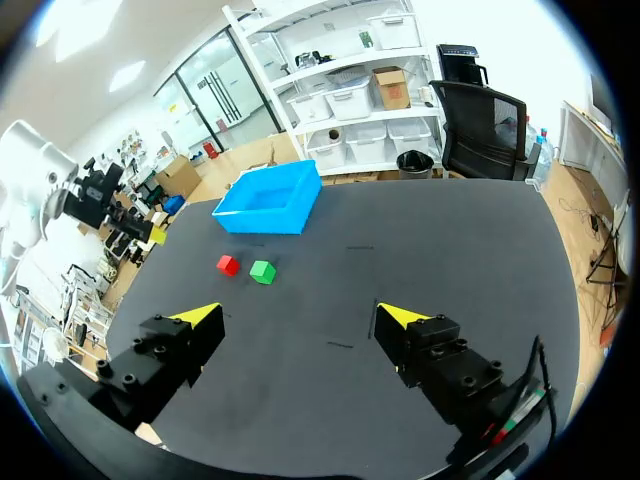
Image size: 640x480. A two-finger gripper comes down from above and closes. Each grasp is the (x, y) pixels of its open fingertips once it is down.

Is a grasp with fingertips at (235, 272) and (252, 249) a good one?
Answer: No

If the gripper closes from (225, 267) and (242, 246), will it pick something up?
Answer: No

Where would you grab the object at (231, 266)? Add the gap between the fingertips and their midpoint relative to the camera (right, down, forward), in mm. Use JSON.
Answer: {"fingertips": [[222, 278], [238, 257]], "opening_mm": 59, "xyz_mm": [-161, 72, 416]}

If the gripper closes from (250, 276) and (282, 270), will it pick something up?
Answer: Yes

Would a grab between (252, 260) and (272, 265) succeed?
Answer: No

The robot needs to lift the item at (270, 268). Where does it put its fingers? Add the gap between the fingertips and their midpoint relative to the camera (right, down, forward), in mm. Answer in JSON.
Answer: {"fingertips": [[249, 277], [281, 276]], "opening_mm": 71, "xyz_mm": [-78, 77, 367]}

